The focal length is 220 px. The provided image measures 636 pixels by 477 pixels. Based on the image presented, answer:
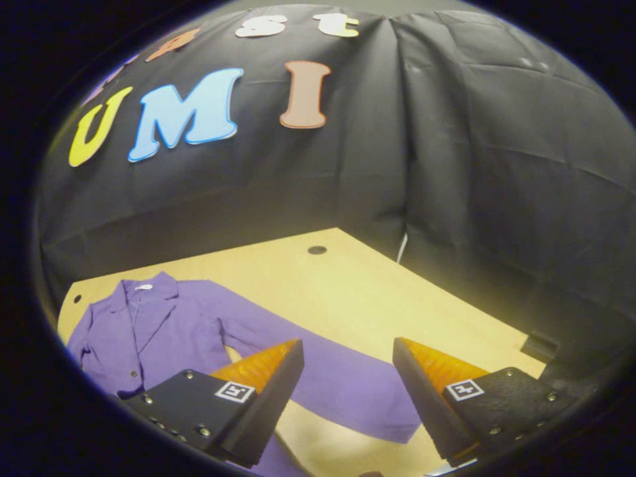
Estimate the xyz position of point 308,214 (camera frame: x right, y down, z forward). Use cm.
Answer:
(-3.2, -8.9, 68.6)

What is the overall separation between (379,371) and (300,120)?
69.4cm

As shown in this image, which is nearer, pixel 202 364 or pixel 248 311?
pixel 202 364

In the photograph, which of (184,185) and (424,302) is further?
(184,185)

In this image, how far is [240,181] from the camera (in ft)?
1.842

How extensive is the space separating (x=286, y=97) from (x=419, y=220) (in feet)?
2.066

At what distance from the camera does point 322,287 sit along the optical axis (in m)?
0.404

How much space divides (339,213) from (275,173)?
26.7 cm

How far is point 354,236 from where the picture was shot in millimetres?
753

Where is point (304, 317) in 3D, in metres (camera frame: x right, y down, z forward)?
(-0.026, 0.145, 0.325)

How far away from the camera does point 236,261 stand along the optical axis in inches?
20.84

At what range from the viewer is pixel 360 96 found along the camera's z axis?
1.846ft

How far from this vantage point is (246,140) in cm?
51.7

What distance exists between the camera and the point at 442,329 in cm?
26.2

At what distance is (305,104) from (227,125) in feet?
0.790

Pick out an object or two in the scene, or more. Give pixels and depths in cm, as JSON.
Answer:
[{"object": "light tan wooden tabletop", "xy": [349, 291], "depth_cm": 38.6}]

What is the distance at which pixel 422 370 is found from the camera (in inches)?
3.16

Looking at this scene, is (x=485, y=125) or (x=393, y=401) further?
(x=485, y=125)
